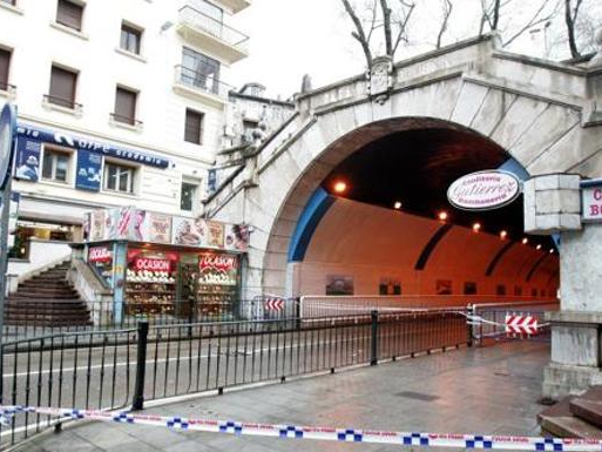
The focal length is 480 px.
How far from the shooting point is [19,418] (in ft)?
21.1

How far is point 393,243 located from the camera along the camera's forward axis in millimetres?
21876

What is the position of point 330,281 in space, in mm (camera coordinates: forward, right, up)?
(20003, 1222, -2292)

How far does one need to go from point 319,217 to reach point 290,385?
10.8m

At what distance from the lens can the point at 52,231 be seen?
835 inches

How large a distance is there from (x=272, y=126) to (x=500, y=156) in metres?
20.7

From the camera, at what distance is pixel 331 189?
1836 centimetres

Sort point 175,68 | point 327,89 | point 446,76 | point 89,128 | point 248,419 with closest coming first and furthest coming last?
1. point 248,419
2. point 446,76
3. point 327,89
4. point 89,128
5. point 175,68

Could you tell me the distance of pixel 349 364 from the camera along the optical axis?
10.4 metres

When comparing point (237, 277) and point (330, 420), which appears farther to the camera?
point (237, 277)

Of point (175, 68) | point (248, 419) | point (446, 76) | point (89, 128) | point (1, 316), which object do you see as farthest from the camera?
point (175, 68)

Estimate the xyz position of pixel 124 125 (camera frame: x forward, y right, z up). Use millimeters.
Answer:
(23628, -8595, 4931)

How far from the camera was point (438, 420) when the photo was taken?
643 cm

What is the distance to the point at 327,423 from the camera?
20.4 feet

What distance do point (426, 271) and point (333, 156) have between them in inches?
398

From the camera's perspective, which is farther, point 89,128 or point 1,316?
point 89,128

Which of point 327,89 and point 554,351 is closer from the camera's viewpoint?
point 554,351

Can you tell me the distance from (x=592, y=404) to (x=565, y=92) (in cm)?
735

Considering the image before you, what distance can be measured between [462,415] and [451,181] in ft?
49.2

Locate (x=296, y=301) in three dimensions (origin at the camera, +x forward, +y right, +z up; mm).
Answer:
(18347, -176, -2860)

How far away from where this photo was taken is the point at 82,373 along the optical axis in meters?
9.27

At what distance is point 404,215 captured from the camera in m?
20.9

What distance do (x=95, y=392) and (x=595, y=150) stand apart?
34.1ft
